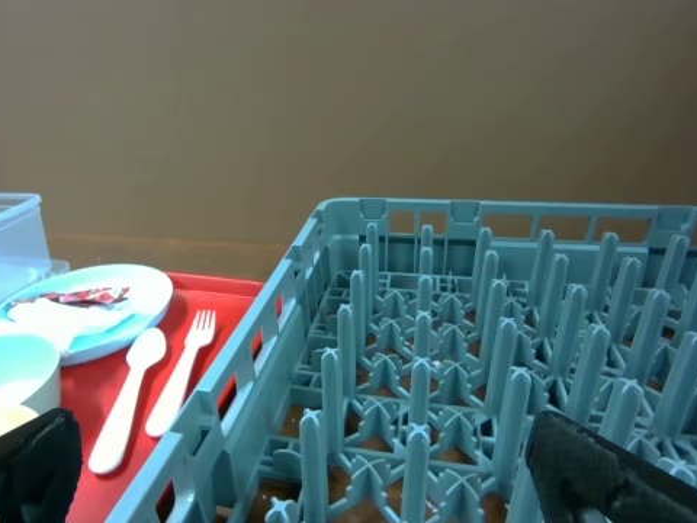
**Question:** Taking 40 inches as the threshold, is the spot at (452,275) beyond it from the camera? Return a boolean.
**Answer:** False

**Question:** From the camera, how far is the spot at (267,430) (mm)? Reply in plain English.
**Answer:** The distance from the camera to the spot at (267,430) is 315 millimetres.

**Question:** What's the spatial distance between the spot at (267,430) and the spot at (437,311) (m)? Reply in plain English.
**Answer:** The spot at (267,430) and the spot at (437,311) sit about 0.216 metres from each other.

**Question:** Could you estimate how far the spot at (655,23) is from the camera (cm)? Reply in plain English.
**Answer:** The spot at (655,23) has a depth from the camera of 49.5 centimetres.

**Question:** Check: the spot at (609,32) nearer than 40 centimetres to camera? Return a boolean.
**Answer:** False

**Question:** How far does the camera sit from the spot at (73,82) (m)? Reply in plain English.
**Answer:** Along the camera's viewing axis, the spot at (73,82) is 0.612 metres out.

